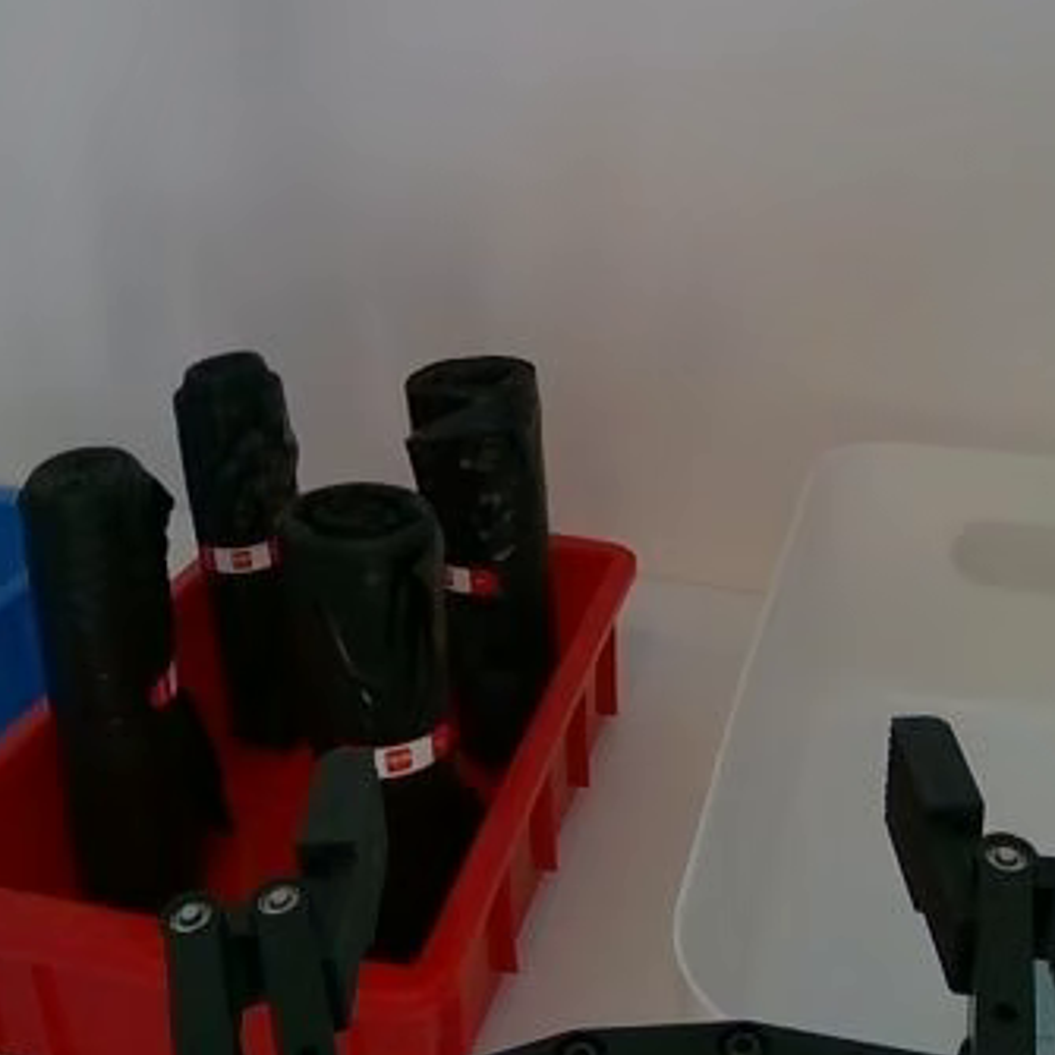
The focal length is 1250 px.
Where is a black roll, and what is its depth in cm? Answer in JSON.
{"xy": [473, 407], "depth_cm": 42.5}
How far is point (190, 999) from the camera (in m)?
0.13
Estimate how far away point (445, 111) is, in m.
0.57
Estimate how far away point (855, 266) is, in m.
0.54
